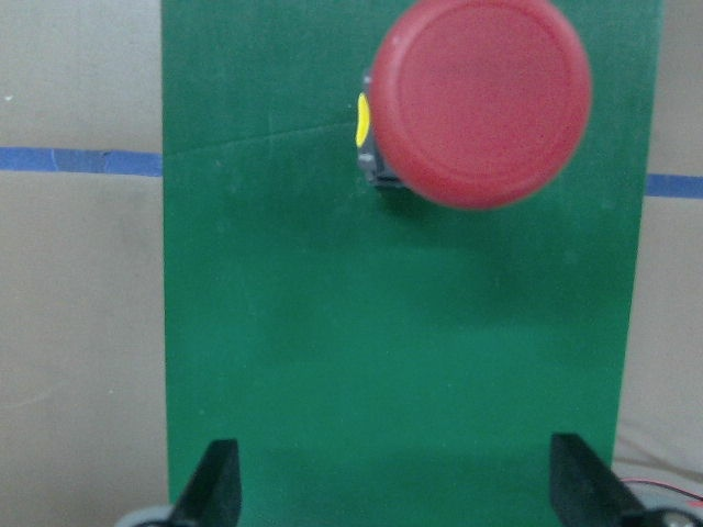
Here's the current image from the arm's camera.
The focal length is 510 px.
Cam-frame fingertip up/down to face the red button: Up.
sideways alignment to the red button: 1.4 cm to the right.
